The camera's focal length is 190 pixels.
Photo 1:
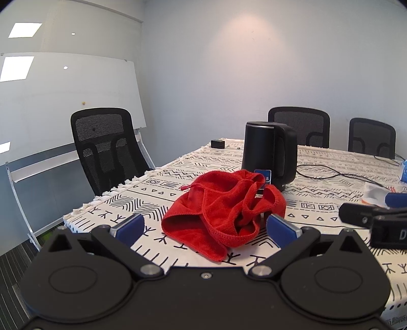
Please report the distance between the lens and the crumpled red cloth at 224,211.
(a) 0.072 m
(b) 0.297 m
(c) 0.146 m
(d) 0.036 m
b
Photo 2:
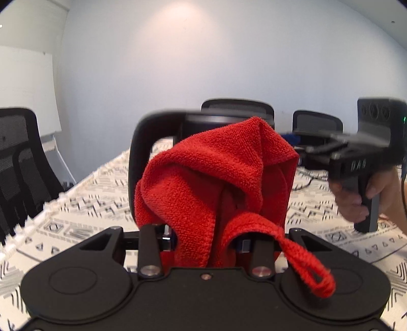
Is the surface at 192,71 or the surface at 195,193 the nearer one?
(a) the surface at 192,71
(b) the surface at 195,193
b
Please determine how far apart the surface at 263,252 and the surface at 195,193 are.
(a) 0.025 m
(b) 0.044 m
b
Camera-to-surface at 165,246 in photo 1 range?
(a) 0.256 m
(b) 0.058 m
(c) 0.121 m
a
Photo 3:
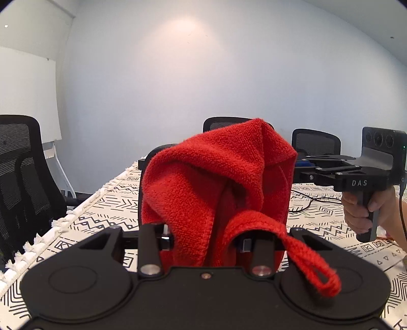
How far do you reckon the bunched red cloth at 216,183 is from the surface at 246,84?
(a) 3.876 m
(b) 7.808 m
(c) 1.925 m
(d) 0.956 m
c
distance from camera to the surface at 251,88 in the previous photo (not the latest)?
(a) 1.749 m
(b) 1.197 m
a
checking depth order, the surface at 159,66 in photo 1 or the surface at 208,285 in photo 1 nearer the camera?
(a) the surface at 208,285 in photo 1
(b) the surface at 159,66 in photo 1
a
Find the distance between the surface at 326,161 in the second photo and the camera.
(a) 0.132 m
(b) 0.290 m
a
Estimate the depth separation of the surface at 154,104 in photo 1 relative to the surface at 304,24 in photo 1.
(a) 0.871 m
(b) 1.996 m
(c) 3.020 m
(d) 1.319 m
a
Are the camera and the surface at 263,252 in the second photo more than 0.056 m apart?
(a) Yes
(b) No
a
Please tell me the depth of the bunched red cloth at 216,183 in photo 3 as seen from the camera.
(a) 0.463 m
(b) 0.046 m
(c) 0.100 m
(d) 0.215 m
c
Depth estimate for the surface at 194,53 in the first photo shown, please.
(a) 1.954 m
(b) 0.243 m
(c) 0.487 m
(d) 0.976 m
a
